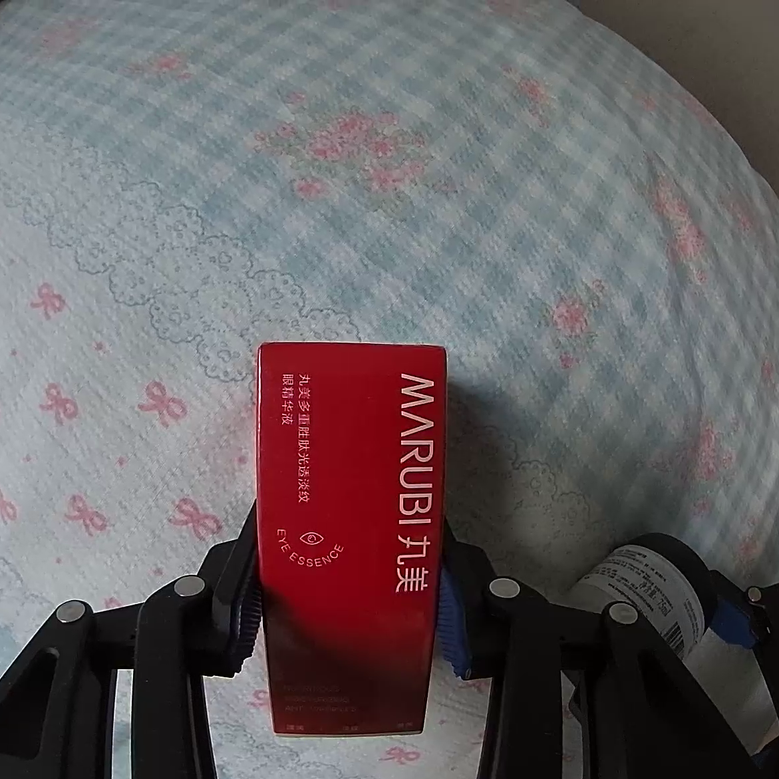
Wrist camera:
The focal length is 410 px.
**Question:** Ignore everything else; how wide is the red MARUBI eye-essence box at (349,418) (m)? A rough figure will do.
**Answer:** The real width of the red MARUBI eye-essence box at (349,418) is roughly 0.04m.

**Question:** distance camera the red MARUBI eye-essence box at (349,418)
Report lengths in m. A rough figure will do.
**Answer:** From where the picture was taken, the red MARUBI eye-essence box at (349,418) is about 0.08m away.

